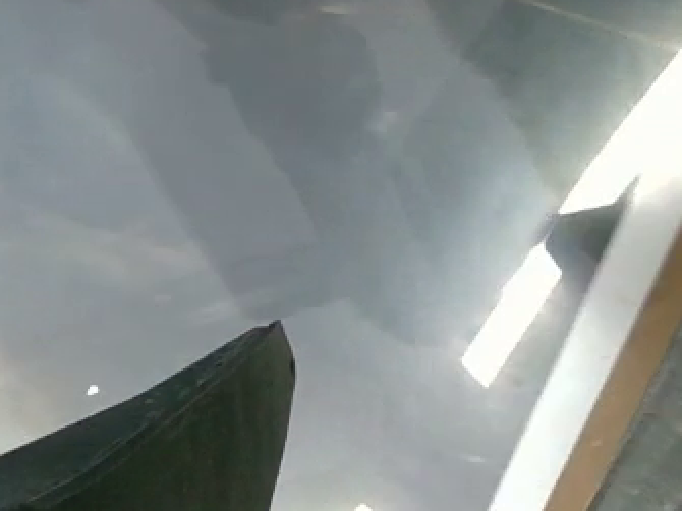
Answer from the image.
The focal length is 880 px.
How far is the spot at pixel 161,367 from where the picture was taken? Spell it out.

Eleven inches

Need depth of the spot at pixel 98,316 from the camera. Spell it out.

Eleven inches

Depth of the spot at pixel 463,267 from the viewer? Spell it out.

Eight inches

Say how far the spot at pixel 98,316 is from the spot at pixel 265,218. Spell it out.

Three inches

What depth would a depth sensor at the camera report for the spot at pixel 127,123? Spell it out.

Ten inches

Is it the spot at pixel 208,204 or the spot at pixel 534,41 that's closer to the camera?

The spot at pixel 534,41

